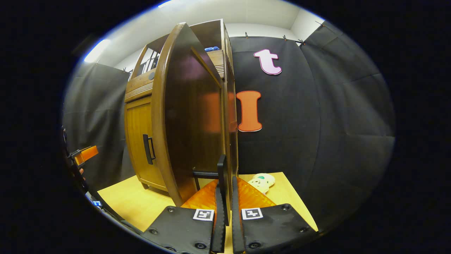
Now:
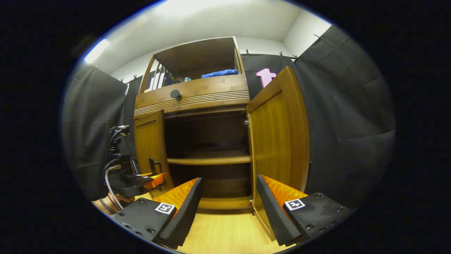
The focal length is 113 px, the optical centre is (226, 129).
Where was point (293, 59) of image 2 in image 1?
[298, 43]
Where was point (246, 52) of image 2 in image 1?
[245, 35]
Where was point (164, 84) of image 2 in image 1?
[151, 69]
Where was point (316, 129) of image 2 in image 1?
[322, 119]
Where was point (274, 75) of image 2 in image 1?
[274, 56]
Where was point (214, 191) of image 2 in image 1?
hidden
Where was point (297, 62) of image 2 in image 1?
[303, 46]
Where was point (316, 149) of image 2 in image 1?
[320, 142]
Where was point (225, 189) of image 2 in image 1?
hidden
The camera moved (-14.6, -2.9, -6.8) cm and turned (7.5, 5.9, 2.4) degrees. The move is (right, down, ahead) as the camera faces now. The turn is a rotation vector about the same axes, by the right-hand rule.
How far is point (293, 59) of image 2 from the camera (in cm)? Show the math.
Same point in image 1: (298, 43)
Lens distortion: too large to triangulate
Depth by eye ≈ 90.8 cm
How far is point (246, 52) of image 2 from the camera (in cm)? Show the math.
Same point in image 1: (245, 35)
Lens distortion: too large to triangulate
Depth by eye ≈ 93.0 cm
